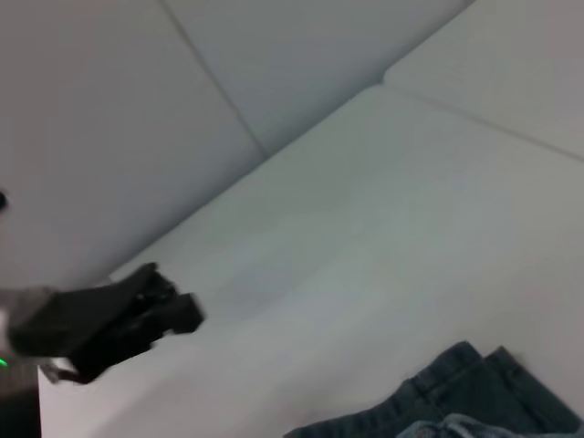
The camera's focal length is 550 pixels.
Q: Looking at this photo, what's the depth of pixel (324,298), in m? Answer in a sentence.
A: From where the picture was taken, pixel (324,298) is about 0.528 metres away.
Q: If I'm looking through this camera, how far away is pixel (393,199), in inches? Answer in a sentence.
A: Seen from the camera, pixel (393,199) lies at a depth of 23.0 inches.
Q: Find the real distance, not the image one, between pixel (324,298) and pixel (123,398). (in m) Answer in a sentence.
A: The straight-line distance between pixel (324,298) and pixel (123,398) is 0.229 metres.
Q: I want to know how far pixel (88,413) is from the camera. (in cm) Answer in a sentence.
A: In this image, the depth of pixel (88,413) is roughly 57.1 centimetres.
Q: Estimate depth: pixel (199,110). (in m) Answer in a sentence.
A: Pixel (199,110) sits 0.734 metres from the camera.
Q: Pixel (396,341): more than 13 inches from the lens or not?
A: yes
